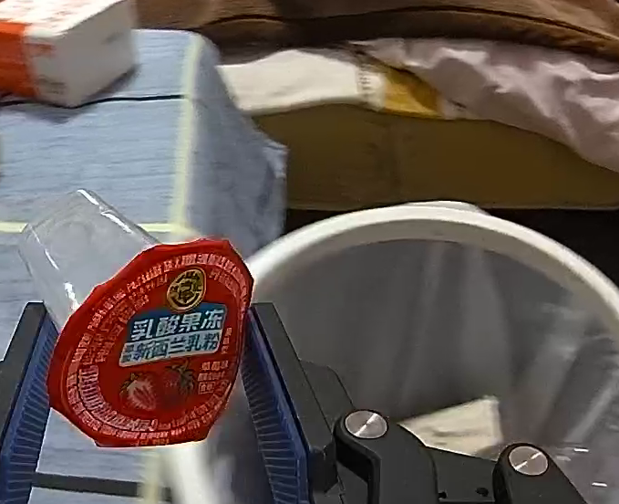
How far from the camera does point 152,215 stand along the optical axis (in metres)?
0.31

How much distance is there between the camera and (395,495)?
72 millimetres

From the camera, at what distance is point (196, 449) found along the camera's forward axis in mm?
205

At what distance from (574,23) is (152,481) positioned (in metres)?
0.73

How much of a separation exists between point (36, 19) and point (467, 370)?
1.330ft

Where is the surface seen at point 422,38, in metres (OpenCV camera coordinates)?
(0.155, -0.259, 0.672)

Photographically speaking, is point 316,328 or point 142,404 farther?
point 316,328

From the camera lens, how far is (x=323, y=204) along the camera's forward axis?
0.76 metres

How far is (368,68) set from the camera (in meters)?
0.70

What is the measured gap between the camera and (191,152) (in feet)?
1.20

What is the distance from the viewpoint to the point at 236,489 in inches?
9.77

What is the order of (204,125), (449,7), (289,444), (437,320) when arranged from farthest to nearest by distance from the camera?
(449,7), (204,125), (437,320), (289,444)

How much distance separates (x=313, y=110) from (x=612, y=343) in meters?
0.49

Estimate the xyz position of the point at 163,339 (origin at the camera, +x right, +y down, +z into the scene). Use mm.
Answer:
(-25, 16, 97)

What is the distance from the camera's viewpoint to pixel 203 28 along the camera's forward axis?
70.0 cm

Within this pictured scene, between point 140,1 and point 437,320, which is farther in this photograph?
point 140,1

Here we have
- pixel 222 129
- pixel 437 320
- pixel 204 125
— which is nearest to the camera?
pixel 437 320

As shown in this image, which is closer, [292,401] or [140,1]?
[292,401]

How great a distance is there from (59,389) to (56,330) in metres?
0.01

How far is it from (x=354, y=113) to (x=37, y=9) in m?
0.40

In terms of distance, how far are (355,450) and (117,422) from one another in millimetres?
47

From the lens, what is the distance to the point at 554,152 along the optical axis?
27.49 inches

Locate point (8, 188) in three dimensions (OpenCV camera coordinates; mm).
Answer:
(-191, -39, 321)
